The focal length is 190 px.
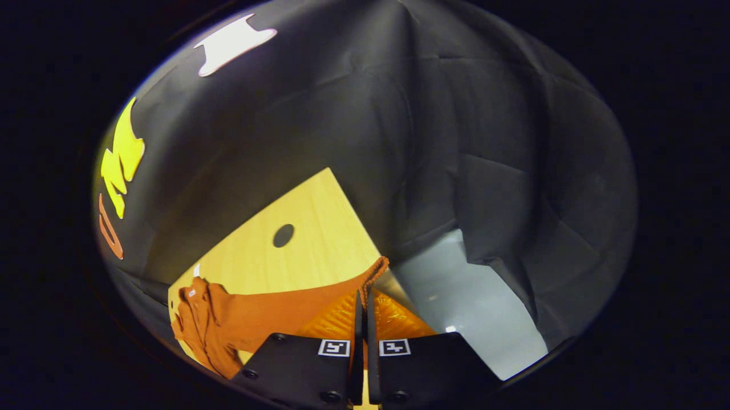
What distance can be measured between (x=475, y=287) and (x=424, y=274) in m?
0.27

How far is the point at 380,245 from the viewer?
66.8cm

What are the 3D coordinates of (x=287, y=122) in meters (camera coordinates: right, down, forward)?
(-0.169, -0.214, 0.327)

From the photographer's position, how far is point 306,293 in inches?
7.97

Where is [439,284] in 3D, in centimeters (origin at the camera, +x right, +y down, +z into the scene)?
(35.1, 40.4, 75.1)

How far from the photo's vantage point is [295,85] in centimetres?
27.7

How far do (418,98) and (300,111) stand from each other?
302 mm

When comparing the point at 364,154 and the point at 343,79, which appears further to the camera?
the point at 364,154

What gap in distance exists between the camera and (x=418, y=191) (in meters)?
0.58

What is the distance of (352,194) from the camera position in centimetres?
50.8

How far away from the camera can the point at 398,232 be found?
65.9cm

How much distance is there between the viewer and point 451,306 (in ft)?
2.15

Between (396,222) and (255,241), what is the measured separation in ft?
1.48

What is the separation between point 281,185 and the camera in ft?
1.37

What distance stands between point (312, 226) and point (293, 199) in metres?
0.13

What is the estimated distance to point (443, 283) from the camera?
747 millimetres

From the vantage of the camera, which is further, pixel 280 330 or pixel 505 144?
pixel 505 144

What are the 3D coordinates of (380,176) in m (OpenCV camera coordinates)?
(0.041, -0.106, 0.507)

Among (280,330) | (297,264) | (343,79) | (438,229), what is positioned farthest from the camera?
(438,229)

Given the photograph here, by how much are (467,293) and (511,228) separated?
16.18 inches

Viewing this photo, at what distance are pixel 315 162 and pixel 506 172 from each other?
20.62 inches

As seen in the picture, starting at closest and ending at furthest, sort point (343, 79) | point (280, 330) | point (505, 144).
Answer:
1. point (280, 330)
2. point (343, 79)
3. point (505, 144)

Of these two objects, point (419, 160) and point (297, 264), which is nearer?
point (297, 264)
